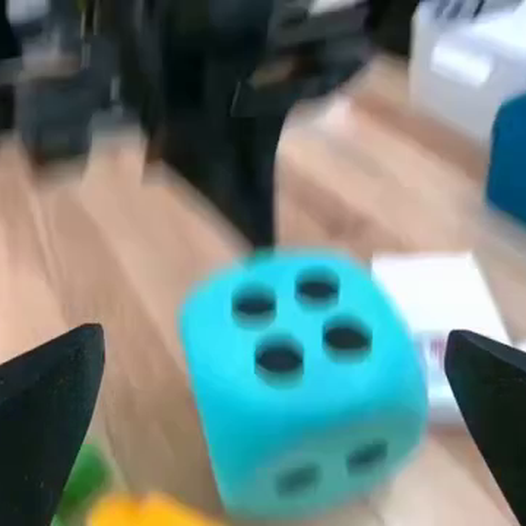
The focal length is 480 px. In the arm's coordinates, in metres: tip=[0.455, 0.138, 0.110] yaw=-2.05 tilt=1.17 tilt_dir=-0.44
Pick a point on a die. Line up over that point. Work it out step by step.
Die: at (306, 366)
Going straight down, the gripper lands at: (282, 445)
Offset right in the picture ≈ 0.010 m
Offset up in the picture ≈ 0.023 m
Picture right, in the arm's axes = (cos(yaw), sin(yaw)) = (cos(-2.05), sin(-2.05)) = (-0.461, -0.887)
Picture up, in the arm's axes = (-sin(yaw), cos(yaw)) = (0.887, -0.461)
Move = offset right × picture right + offset up × picture up = 0.010 × (-0.461, -0.887) + 0.023 × (0.887, -0.461) = (0.016, -0.019) m
Target = tip + move = (0.455, 0.138) + (0.016, -0.019) = (0.471, 0.119) m
Distance to move = √(0.016² + (-0.019)²) = 0.025 m
Lined up already (within 0.02 m)? 0.025 ≥ 0.02, so no
